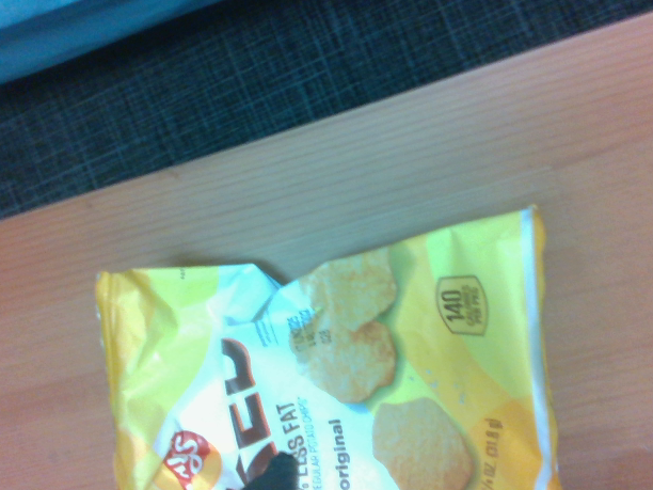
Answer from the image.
what depth is the spot at (302, 117) at
Answer in centimetres. The spot at (302, 117) appears at a camera distance of 74.2 cm.
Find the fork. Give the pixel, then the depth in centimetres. I can't spot any fork.
What depth would a depth sensor at the camera report for the spot at (465, 133)? Answer in centimetres. From where the picture was taken, the spot at (465, 133) is about 22.7 cm away.
